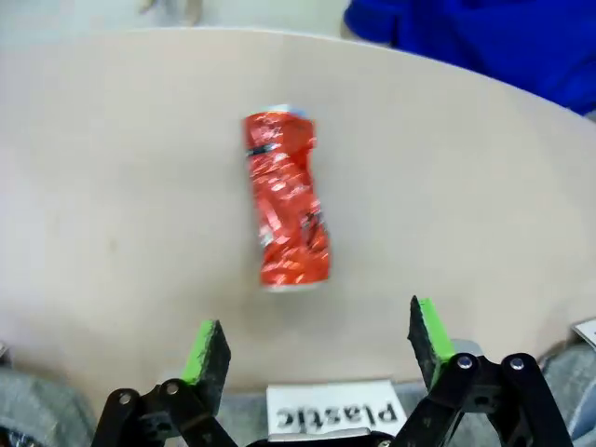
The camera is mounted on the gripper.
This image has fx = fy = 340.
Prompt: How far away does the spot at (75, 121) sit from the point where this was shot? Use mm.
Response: 230

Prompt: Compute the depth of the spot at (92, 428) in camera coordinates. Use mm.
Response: 236

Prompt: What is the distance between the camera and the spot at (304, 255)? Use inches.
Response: 8.6

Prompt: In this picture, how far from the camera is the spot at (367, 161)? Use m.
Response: 0.268

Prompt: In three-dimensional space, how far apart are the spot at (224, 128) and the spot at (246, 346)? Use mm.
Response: 173

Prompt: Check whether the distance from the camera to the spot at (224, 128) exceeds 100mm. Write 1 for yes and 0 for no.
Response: 1

